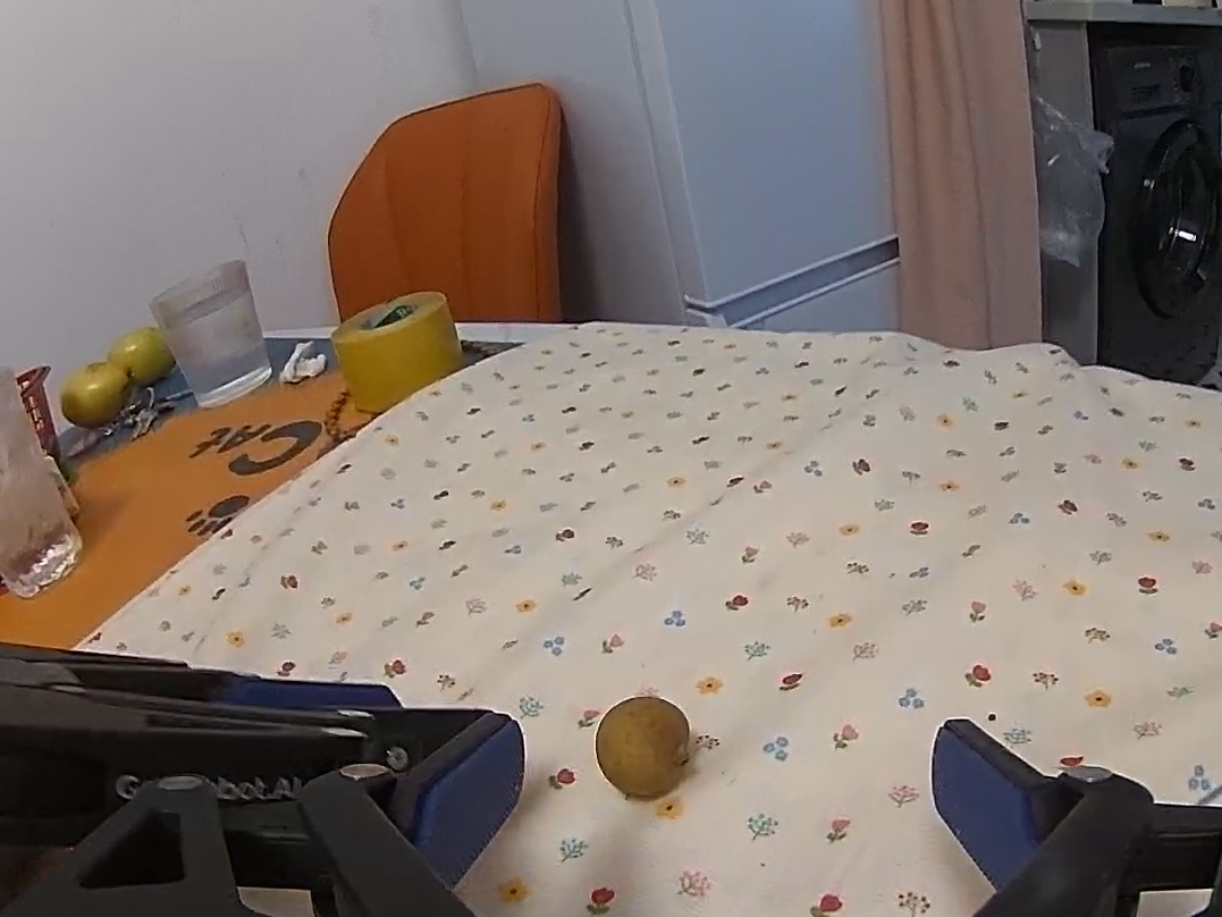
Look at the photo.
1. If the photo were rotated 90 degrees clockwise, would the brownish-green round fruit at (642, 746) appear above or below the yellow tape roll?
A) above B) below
B
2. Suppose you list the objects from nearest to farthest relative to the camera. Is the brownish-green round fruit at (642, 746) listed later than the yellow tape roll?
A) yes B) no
B
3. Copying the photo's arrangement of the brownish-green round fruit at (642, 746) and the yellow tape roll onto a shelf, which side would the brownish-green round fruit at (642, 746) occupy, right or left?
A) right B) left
A
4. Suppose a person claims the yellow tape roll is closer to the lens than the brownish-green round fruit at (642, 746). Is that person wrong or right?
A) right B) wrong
B
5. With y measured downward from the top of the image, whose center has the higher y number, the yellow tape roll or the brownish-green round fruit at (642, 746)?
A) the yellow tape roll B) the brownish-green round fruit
B
